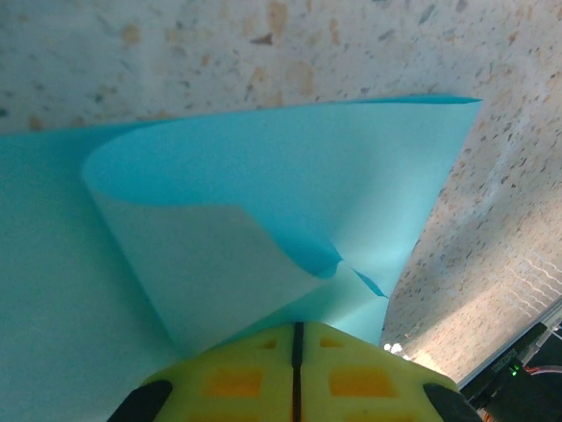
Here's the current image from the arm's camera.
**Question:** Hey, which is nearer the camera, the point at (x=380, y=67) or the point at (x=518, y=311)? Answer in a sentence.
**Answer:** Looking at the point at (x=380, y=67) and the point at (x=518, y=311), what sits nearer the lens is the point at (x=380, y=67).

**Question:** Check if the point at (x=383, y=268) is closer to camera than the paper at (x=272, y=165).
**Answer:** no

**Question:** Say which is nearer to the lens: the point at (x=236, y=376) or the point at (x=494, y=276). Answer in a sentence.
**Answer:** Of the point at (x=236, y=376) and the point at (x=494, y=276), the shallower in depth is the point at (x=236, y=376).

